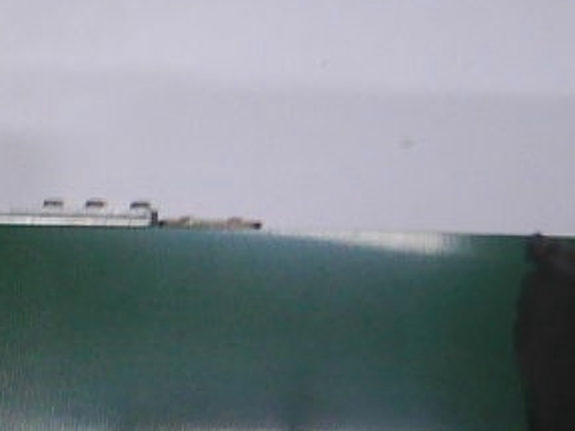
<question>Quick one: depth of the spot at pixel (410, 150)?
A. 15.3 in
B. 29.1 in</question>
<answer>A. 15.3 in</answer>
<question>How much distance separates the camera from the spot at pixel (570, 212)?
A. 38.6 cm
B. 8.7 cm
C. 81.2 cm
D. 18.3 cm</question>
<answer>A. 38.6 cm</answer>
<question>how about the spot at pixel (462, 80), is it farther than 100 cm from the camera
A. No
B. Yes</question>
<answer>A. No</answer>
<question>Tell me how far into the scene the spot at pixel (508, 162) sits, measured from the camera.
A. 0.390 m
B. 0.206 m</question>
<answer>A. 0.390 m</answer>
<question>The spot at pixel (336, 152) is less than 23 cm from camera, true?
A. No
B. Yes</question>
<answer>A. No</answer>
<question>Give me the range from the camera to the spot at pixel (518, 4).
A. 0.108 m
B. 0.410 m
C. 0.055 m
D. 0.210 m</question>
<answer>B. 0.410 m</answer>
